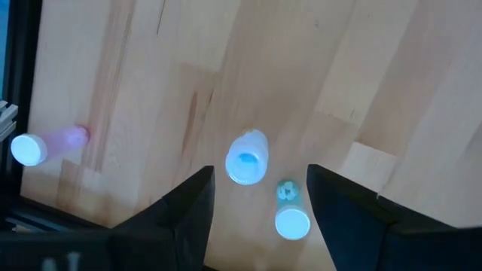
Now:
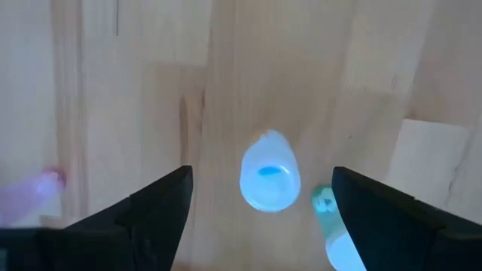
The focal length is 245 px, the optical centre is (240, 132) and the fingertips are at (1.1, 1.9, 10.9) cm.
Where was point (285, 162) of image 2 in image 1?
[261, 154]
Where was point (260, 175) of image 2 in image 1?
[240, 159]
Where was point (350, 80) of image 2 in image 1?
[321, 105]
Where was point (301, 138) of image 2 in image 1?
[278, 141]
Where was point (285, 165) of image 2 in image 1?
[260, 156]
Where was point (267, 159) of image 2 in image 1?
[248, 149]
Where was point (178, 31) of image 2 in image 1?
[203, 42]
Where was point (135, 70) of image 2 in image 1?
[165, 65]
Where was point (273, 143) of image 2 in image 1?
[255, 139]
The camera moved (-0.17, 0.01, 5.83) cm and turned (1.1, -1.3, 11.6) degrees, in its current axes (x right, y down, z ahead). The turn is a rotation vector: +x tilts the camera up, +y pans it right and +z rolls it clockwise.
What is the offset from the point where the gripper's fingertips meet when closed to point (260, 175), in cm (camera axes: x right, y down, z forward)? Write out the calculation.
Match in image 1: (240, 159)
Lens distortion: small, but the parallax is too slight for a reliable depth
Depth by eye: about 12.2 cm
Right of the camera = (x - centre x) * depth / focal length = (260 - 240) * 12.2 / 245 = 1.0 cm
Down from the camera = (y - centre y) * depth / focal length = (175 - 132) * 12.2 / 245 = 2.1 cm
Offset = (right, down, depth) - fingertips = (1.0, 2.1, 12.2) - (1.1, 1.9, 10.9) = (-0.1, 0.2, 1.3) cm
Would closing now pinch that exact spot? maybe
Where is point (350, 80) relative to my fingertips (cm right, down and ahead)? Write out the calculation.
Match in image 1: (321, 105)
Lens distortion: small
With the camera's turn undone = (321, 105) rotated by (-1.1, 1.3, -11.6) degrees = (320, 93)
Parallax in x = 320 - 350 = -30 px
Pixels from centre = 320 - 240 = 80 px
Depth = (focal length * move right - pixels from centre * move ahead) / parallax = (245 * (-0.17) - 80 * 5.83) / (-30) = (-41.65 - 466.4) / (-30) = -508.05 / (-30) = 16.9 cm
Right of the camera = (x - centre x) * depth / focal length = (350 - 240) * 16.9 / 245 = 7.6 cm
Down from the camera = (y - centre y) * depth / focal length = (80 - 132) * 16.9 / 245 = -3.6 cm
Offset = (right, down, depth) - fingertips = (7.6, -3.6, 16.9) - (1.1, 1.9, 10.9) = (6.5, -5.5, 6.0) cm
Would closing now pinch that exact spot? no
